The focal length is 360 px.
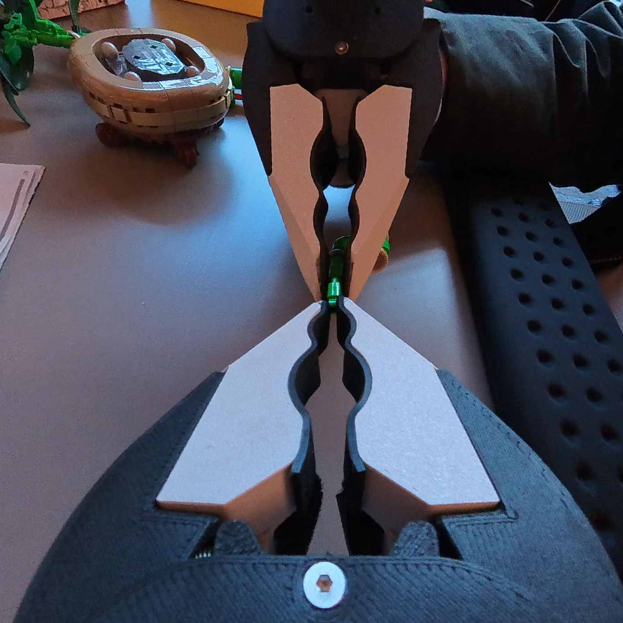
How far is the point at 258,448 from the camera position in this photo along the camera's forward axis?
0.242 ft

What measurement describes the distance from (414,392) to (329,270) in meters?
0.094

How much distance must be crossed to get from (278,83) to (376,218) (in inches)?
3.04

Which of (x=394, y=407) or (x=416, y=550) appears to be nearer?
(x=416, y=550)

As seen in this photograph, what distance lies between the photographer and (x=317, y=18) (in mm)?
170

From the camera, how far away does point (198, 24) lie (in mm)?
433

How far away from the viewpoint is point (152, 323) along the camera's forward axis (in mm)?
204

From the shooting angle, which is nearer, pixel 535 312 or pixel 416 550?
pixel 416 550

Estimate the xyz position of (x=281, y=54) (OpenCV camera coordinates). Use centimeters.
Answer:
(-1.3, -11.6, 17.4)

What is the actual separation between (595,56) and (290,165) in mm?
285

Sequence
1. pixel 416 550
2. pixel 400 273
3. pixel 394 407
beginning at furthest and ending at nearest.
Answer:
pixel 400 273, pixel 394 407, pixel 416 550

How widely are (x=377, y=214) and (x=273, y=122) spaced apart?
6.4cm

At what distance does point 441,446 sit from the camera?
71 millimetres

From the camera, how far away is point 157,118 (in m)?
0.246

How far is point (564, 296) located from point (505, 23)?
21.4cm

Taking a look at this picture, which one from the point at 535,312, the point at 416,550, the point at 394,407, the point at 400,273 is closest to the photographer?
the point at 416,550

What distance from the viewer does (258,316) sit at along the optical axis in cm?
21.5

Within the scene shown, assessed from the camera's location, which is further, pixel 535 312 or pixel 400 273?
pixel 400 273

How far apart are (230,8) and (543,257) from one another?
0.465 m

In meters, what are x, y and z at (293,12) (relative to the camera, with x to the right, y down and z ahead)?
(-0.007, -0.132, 0.171)

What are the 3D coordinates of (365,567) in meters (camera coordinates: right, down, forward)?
(0.008, 0.038, 0.049)

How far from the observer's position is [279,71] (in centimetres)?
17.3

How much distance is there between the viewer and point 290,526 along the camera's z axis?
0.498 ft
